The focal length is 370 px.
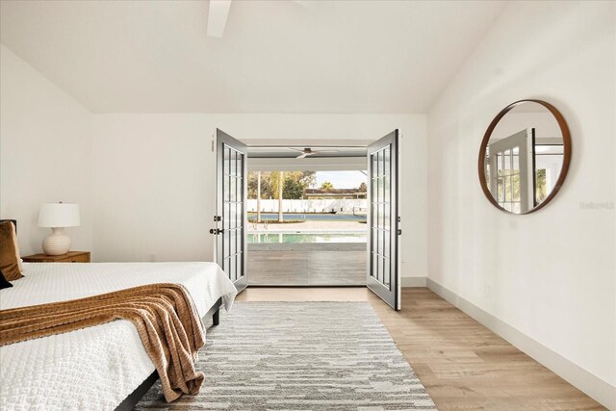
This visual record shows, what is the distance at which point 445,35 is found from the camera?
352 cm

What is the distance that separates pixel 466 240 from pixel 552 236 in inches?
49.8

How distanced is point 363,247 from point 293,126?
4.14m

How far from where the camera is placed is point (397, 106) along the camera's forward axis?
4.68 metres

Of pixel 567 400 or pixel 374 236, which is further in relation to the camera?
pixel 374 236

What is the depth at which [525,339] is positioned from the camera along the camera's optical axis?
2732 mm

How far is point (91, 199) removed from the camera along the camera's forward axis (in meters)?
4.81

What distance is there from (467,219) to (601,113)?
1.76 meters

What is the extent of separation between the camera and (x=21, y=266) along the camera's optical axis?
2.61 metres

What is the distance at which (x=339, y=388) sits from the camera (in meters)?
2.16

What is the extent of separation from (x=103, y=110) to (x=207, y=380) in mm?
3969

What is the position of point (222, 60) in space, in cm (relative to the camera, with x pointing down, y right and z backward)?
(-154, -90, -389)

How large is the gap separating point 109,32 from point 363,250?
6.08 meters

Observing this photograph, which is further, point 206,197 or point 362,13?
point 206,197

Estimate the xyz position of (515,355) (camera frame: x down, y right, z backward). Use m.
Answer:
(1.10, 1.52, -2.68)

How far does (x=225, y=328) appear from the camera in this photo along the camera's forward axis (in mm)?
3193

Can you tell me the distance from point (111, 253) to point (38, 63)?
2.35m

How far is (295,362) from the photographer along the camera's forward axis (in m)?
2.51

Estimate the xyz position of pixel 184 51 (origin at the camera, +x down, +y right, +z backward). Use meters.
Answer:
(-1.57, -1.26, -3.75)

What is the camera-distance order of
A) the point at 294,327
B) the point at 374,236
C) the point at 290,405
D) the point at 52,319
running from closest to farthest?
the point at 52,319 < the point at 290,405 < the point at 294,327 < the point at 374,236

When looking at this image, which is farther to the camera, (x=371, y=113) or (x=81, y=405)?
(x=371, y=113)

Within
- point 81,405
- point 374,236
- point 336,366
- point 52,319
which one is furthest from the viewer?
point 374,236

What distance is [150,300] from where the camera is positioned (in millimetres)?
1921
